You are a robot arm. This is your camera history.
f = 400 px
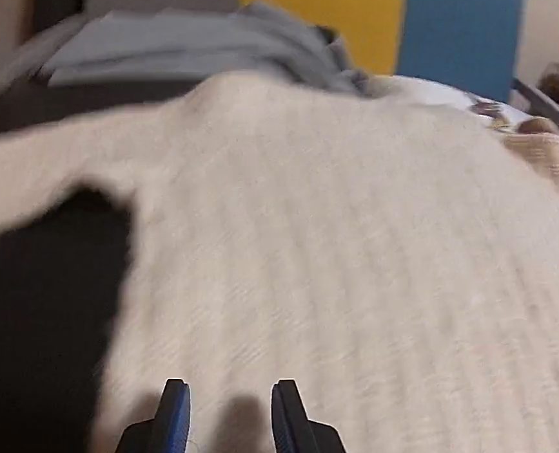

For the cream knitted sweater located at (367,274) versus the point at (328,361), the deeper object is the cream knitted sweater located at (367,274).
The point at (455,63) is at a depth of 88.4 centimetres.
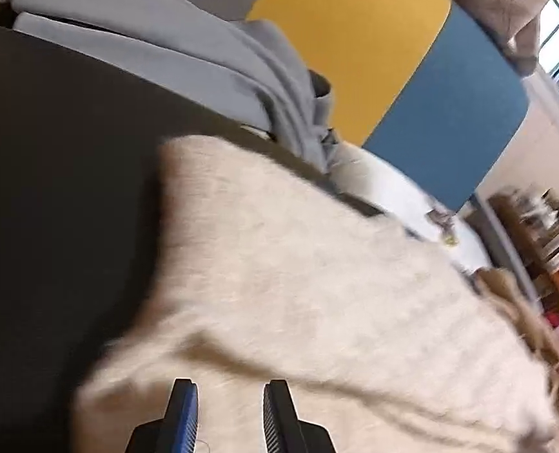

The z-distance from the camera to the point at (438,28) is 80.2 centimetres.
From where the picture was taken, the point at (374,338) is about 21.2 centimetres away.
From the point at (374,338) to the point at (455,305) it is 14.9 centimetres.
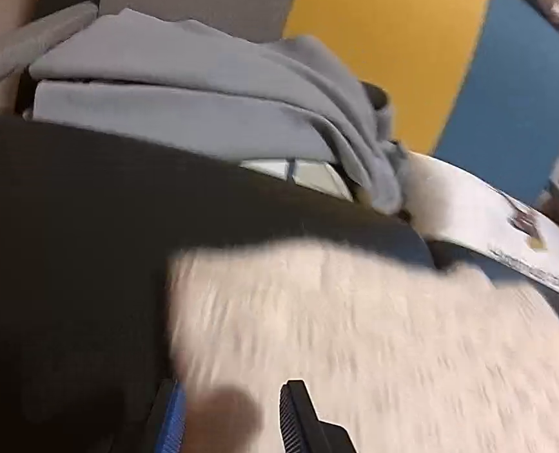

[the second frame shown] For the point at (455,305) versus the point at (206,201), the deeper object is the point at (455,305).
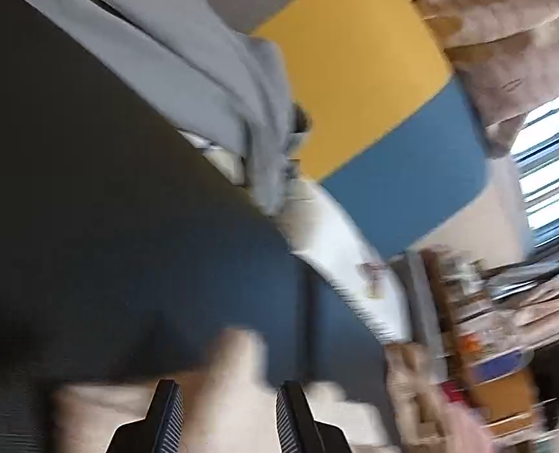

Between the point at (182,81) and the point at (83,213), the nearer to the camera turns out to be the point at (83,213).
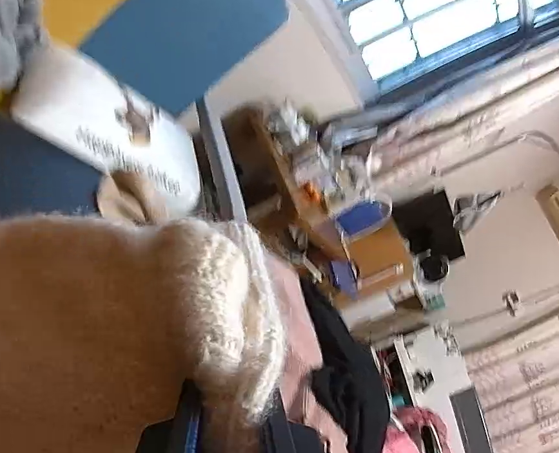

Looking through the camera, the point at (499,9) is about 151.7 centimetres away.
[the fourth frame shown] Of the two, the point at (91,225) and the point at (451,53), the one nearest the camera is the point at (91,225).
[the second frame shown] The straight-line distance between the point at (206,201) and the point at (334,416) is 12.7 centimetres.
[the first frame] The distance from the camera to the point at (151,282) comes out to 19.3 centimetres.
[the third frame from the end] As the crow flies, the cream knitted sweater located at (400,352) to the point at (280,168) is 37.0 centimetres.
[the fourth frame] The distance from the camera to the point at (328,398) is 30.7 centimetres.
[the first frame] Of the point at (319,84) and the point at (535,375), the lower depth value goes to the point at (535,375).
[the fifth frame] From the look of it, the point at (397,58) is 174.9 centimetres from the camera.
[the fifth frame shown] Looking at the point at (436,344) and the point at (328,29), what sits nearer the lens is the point at (328,29).
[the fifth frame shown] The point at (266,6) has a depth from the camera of 94.7 centimetres.
